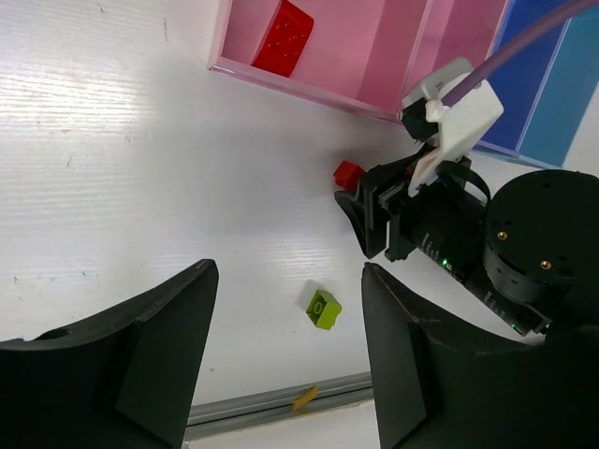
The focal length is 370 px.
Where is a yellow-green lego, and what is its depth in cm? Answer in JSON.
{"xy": [323, 311], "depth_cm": 39.9}
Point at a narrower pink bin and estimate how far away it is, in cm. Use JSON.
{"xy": [371, 49], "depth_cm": 35.0}
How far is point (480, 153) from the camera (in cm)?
43.0
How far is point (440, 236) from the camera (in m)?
0.258
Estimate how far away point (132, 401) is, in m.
0.078
